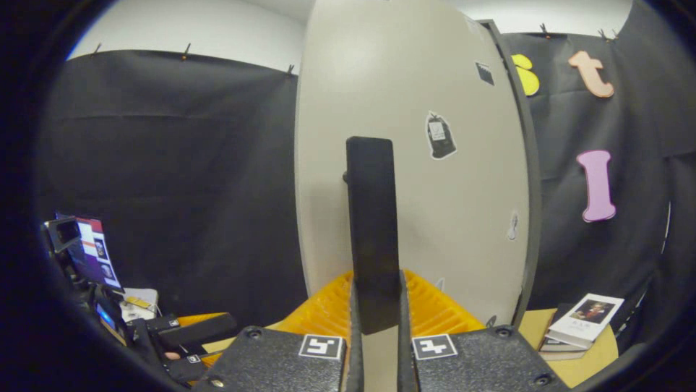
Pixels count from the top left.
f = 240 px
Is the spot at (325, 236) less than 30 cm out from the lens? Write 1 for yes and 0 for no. 1
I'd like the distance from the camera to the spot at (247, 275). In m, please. Estimated at 0.526 m.
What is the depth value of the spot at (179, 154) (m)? Around 0.397 m.
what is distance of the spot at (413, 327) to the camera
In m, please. 0.076 m from the camera.
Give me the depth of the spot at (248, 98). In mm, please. 519 mm or so.
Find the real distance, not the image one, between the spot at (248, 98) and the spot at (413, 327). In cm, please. Around 63.4 cm.
